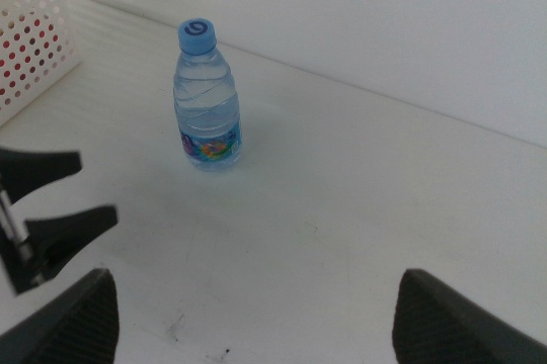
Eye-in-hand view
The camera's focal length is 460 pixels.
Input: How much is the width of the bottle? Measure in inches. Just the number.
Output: 2.3
